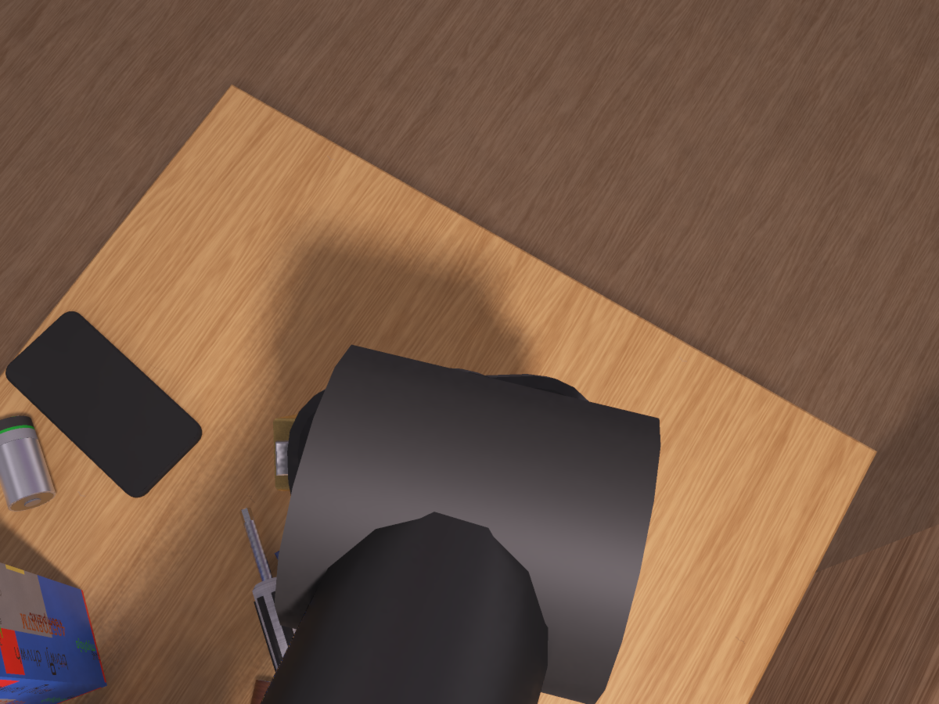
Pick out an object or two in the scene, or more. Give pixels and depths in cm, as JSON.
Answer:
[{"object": "battery", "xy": [23, 465], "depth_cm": 77.4}]

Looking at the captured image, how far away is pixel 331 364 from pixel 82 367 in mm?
186

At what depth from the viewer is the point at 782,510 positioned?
803mm

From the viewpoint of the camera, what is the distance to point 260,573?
76.8 centimetres

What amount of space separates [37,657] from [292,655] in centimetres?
51.2

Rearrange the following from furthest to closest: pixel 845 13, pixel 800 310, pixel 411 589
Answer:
pixel 845 13 > pixel 800 310 > pixel 411 589

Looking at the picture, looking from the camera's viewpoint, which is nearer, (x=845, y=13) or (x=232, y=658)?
(x=232, y=658)

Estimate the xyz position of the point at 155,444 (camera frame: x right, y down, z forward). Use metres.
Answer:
(-0.231, 0.068, 0.804)

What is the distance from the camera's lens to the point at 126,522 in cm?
79.4

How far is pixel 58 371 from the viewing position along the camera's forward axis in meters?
0.82

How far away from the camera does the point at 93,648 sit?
75.6 centimetres

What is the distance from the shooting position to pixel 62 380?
81.8 cm

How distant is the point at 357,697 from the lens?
18.1 cm

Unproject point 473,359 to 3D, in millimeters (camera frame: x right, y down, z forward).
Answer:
(3, 6, 836)

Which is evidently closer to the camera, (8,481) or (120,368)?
(8,481)

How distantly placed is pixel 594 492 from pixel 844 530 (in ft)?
5.45

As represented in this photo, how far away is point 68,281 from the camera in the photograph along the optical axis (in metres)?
1.87

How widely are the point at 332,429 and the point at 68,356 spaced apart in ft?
2.19
